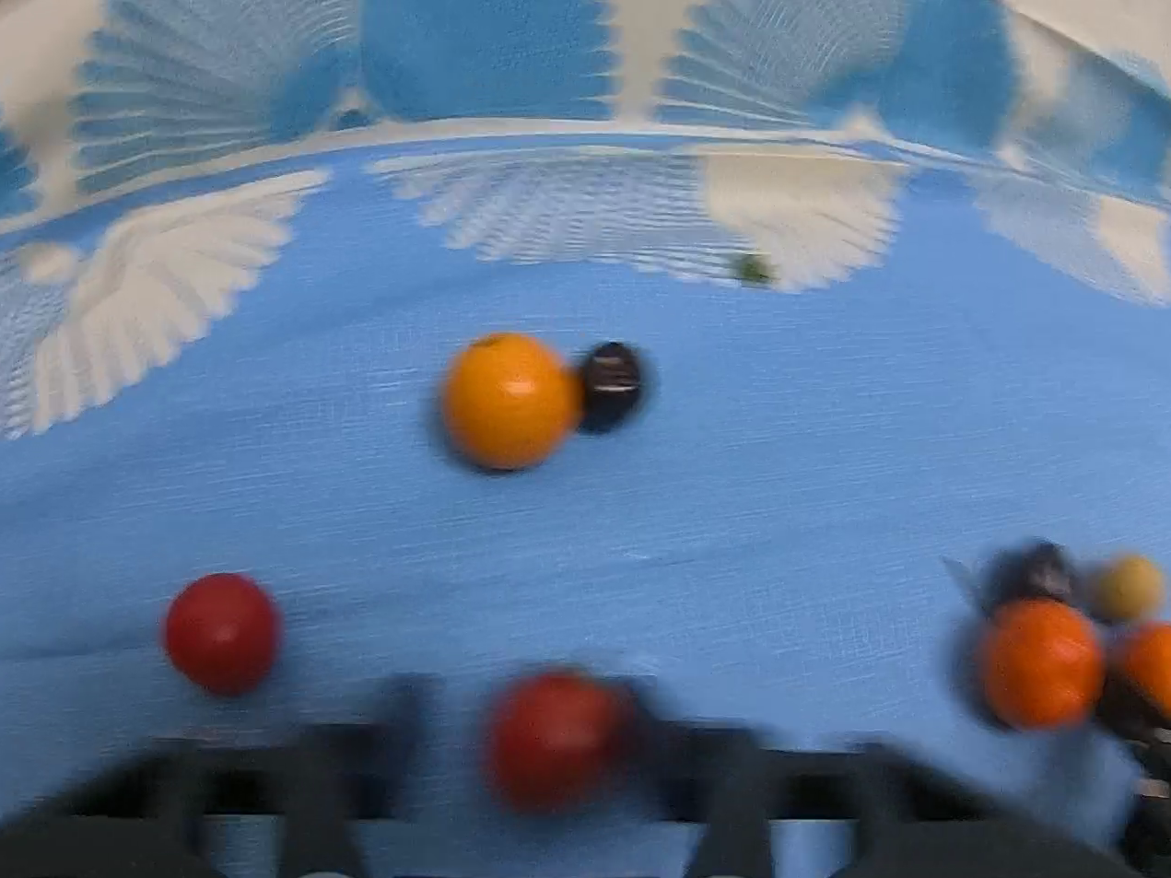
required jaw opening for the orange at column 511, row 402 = 38 mm
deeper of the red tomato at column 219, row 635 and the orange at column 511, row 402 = the orange
